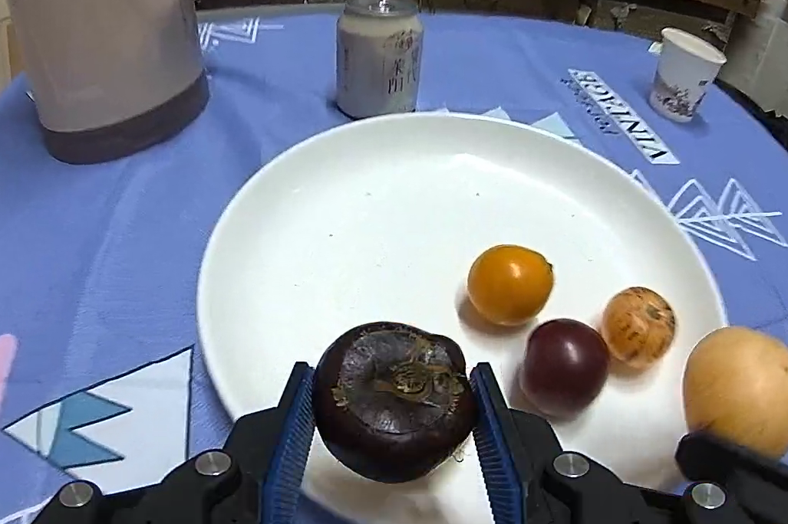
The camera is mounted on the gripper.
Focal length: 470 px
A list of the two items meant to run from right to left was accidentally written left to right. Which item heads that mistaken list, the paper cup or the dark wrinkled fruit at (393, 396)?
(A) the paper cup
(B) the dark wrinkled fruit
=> (B) the dark wrinkled fruit
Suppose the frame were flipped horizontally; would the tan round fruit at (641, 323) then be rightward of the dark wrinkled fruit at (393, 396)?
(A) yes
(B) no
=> (B) no
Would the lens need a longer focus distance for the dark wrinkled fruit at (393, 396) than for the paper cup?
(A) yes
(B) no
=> (B) no
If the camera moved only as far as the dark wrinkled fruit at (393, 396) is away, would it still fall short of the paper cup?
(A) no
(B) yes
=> (B) yes
